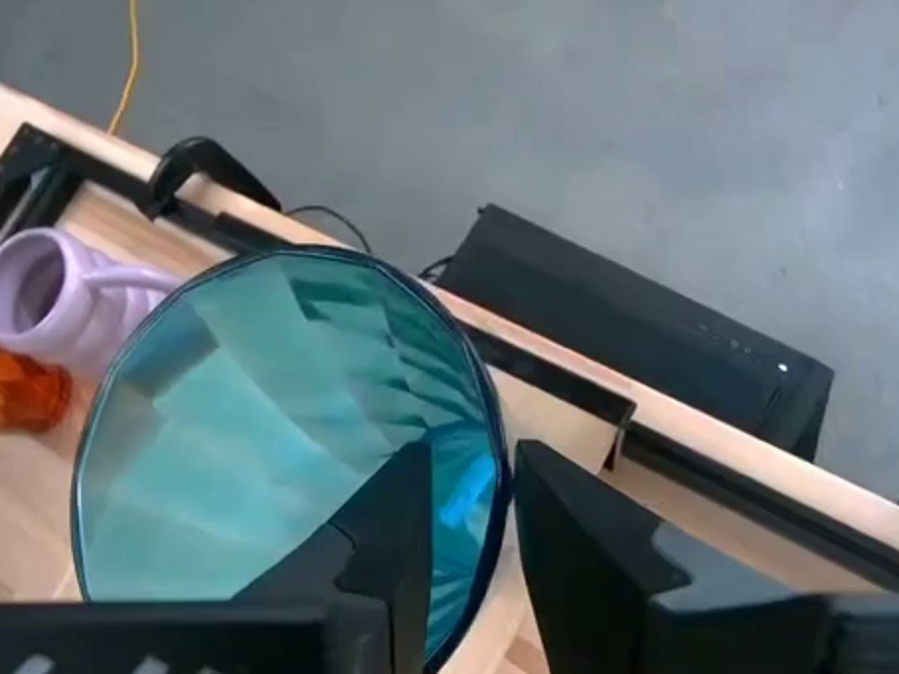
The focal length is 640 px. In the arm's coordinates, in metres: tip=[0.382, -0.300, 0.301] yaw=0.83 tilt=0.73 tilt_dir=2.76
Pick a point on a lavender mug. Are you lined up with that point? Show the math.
Lavender mug: pixel (66, 299)
Going straight down, the gripper lands at: (586, 538)
Error right in the picture ≈ -0.301 m
Error up in the picture ≈ 0.141 m
Picture right, in the arm's axes = (cos(yaw), sin(yaw)) = (cos(0.83), sin(0.83)) = (0.675, 0.738)
Picture up, in the arm's axes = (-sin(yaw), cos(yaw)) = (-0.738, 0.675)
Move = error right · picture right + error up · picture up = -0.301 · (0.675, 0.738) + 0.141 · (-0.738, 0.675) = (-0.307, -0.127) m
Target = tip + move = (0.382, -0.300) + (-0.307, -0.127) = (0.075, -0.427) m
Distance to move = √((-0.307)² + (-0.127)²) = 0.332 m
Lined up (within 0.02 m)? 0.332 ≥ 0.02, so no
